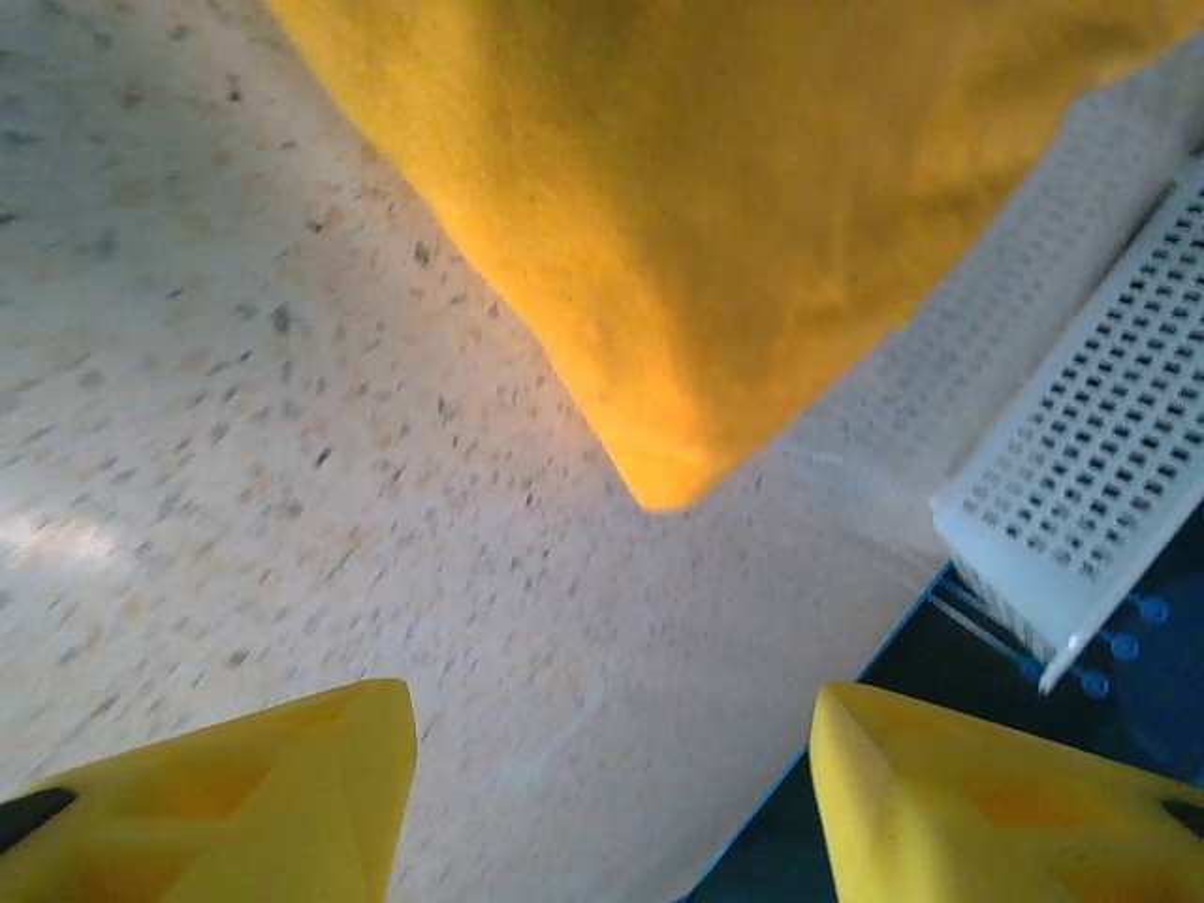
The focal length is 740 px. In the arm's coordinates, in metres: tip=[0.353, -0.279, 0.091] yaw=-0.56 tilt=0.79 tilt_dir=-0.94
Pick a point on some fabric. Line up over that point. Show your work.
Fabric: at (712, 192)
Going straight down, the gripper lands at: (332, 431)
Gap right in the image ≈ 0.062 m
Gap up in the image ≈ 0.037 m
Image right, in the arm's axes = (cos(yaw), sin(yaw)) = (cos(-0.56), sin(-0.56)) = (0.847, -0.531)
Image up, in the arm's axes = (-sin(yaw), cos(yaw)) = (0.531, 0.847)
Move = gap right * image right + gap up * image up = 0.062 * (0.847, -0.531) + 0.037 * (0.531, 0.847) = (0.072, -0.002) m
Goal = tip + move = (0.353, -0.279) + (0.072, -0.002) = (0.425, -0.281) m
Distance to move = sqrt(0.072^2 + (-0.002)^2) = 0.072 m
Lined up already (within 0.02 m)? 0.072 >= 0.02, so no
